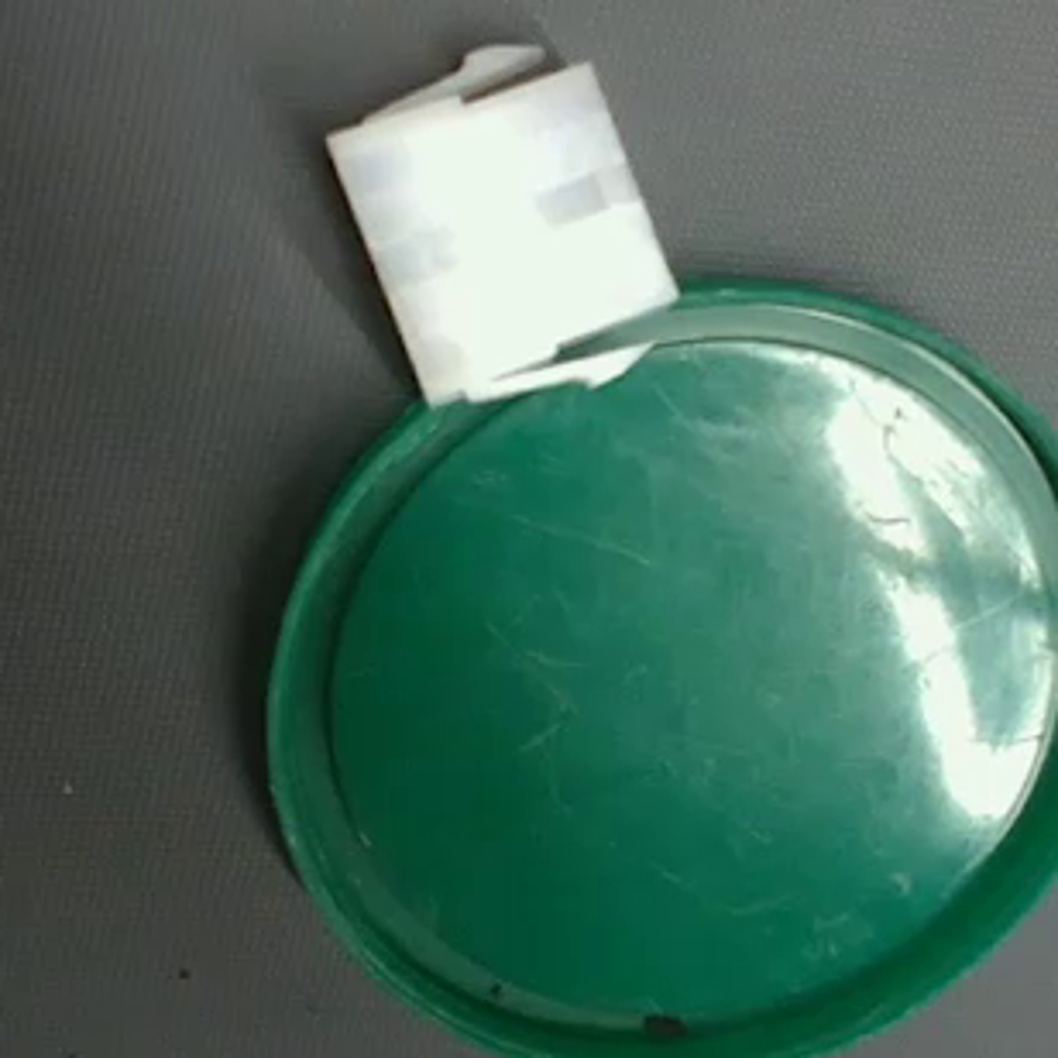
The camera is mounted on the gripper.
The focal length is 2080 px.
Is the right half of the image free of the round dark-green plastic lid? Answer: no
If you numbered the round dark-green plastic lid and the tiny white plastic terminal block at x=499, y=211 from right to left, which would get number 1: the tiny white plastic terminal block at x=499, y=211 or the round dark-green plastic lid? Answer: the round dark-green plastic lid
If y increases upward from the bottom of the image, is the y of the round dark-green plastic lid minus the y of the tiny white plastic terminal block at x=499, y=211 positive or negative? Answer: negative
